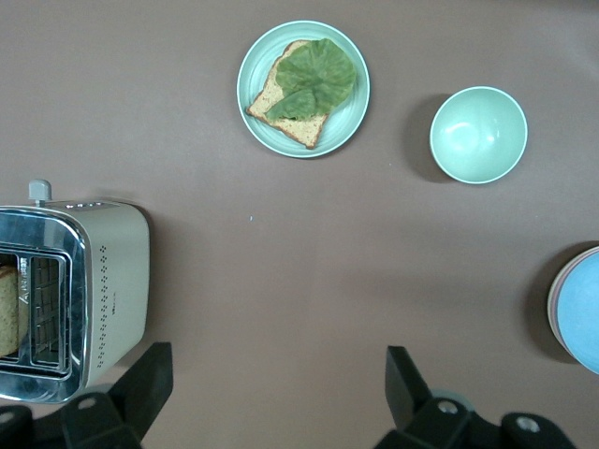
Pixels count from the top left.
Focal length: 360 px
The camera sees the point at (x=6, y=127) at a depth of 596 mm.
When the point at (x=48, y=328) and the blue dish at (x=582, y=313) are compared by distance to the camera, the closer is the point at (x=48, y=328).
The depth of the point at (x=458, y=93) is 512 mm.
Of the point at (x=437, y=280) and the point at (x=20, y=347), the one with the larger depth is the point at (x=437, y=280).
The camera sees the point at (x=404, y=173) at a depth of 572 mm.
Looking through the camera, the point at (x=203, y=156) is about 586 mm away.
